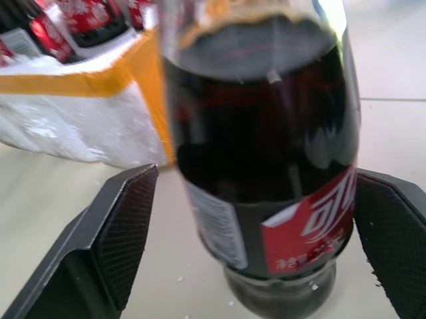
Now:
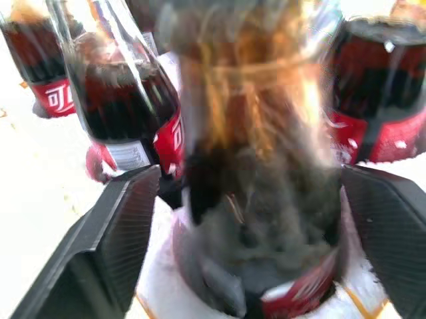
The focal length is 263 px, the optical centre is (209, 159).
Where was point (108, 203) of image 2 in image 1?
on the gripper
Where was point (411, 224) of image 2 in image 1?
on the gripper
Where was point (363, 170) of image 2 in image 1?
on the gripper
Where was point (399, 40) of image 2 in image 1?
out of view
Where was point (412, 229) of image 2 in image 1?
on the gripper
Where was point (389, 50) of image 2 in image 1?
out of view
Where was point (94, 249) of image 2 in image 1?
on the gripper
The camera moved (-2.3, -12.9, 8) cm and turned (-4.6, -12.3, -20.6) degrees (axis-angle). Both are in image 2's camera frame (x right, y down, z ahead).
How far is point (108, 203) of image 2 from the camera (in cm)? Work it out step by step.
In image 1: it moves with the camera, so can't triangulate
Depth by eye ≈ 6.6 cm
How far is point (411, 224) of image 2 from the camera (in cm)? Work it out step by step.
In image 1: it moves with the camera, so can't triangulate
Depth by eye ≈ 6.2 cm
